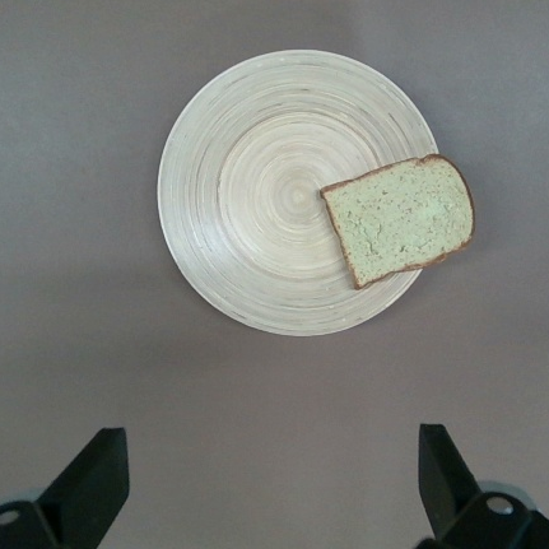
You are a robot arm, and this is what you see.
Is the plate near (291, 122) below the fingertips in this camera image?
No.
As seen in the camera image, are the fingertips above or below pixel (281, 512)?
Above.
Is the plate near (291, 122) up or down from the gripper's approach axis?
Up.
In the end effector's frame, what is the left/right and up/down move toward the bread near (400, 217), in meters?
0.106 m to the right / 0.064 m up.
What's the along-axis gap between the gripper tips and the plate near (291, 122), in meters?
Around 0.385 m.
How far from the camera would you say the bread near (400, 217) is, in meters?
Around 0.509 m.
